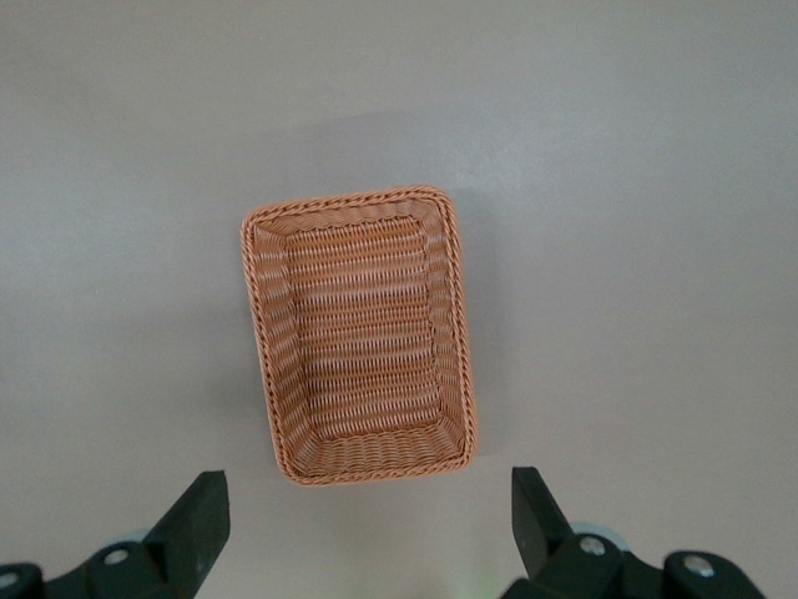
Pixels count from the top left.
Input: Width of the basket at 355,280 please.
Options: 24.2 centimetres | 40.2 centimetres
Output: 24.2 centimetres
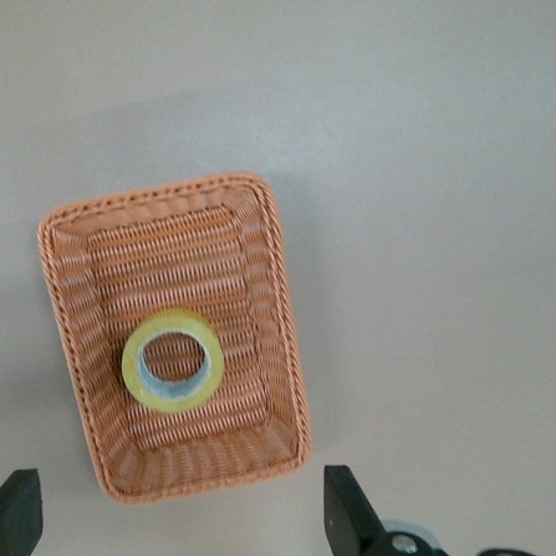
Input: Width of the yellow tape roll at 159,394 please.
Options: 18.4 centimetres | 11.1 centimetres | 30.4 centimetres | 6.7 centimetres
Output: 11.1 centimetres
